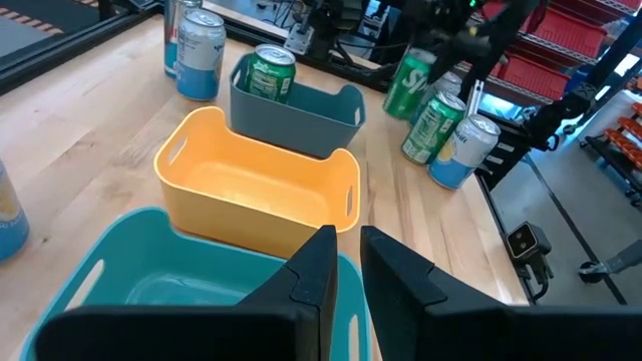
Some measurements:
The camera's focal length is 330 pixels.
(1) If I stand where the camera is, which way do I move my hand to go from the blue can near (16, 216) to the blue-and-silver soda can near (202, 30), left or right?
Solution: Right.
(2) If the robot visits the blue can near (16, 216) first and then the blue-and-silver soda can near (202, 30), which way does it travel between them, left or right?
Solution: Right.
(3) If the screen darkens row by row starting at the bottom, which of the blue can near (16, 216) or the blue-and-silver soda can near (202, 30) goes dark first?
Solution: The blue can.
